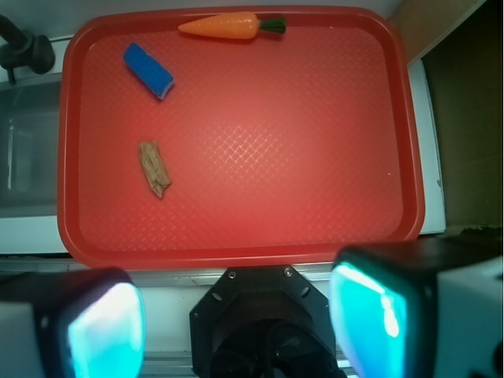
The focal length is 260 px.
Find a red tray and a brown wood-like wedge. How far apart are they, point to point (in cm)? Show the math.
Red tray: pixel (315, 157), depth ≈ 29.9 cm
Brown wood-like wedge: pixel (154, 168), depth ≈ 29.1 cm
Difference in the image plane ≈ 18.3 cm
Depth difference = 29.9 − 29.1 = 0.8 cm
Total distance = √(difference in the image plane² + depth difference²) = √(18.3² + 0.8²) = 18.3 cm
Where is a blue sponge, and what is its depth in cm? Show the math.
Position in the image: (148, 70)
Edges: (139, 79), (157, 61)
Size in pixels = √((157 − 139)² + (79 − 61)²) = 25 px
Actual size ≈ 2.9 cm
Depth = focal length × actual size / size in pixels = 260 × 2.9 / 25 = 30.2 cm
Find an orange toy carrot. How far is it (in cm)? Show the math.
Position in the image: (224, 26)
Edges: (179, 25), (286, 25)
Size in pixels = 286 − 179 = 107 px
Actual size ≈ 12.6 cm
Depth = focal length × actual size / size in pixels = 260 × 12.6 / 107 = 30.6 cm
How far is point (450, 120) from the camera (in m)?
0.283
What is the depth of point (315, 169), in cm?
29.8
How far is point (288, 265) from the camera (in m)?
0.273
